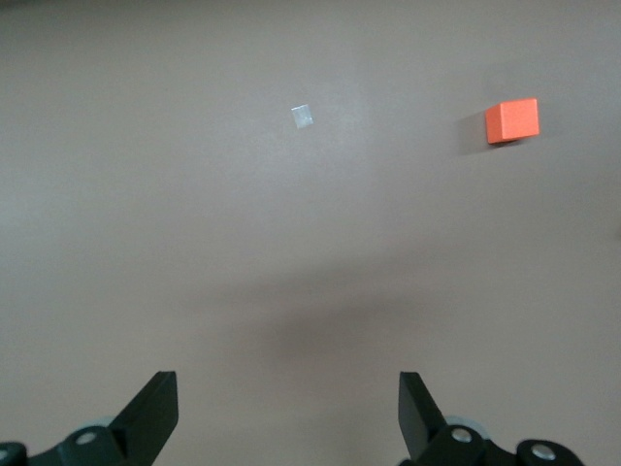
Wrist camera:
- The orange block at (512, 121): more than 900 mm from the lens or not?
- no
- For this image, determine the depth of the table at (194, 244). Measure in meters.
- Somewhere near 0.569 m.
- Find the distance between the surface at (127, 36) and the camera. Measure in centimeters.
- I'd estimate 53.2 cm.
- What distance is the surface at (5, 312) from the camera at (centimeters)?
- That's 58.6 cm.
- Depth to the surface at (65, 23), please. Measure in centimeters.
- About 53.1 cm from the camera.
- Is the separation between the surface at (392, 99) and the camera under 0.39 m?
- no
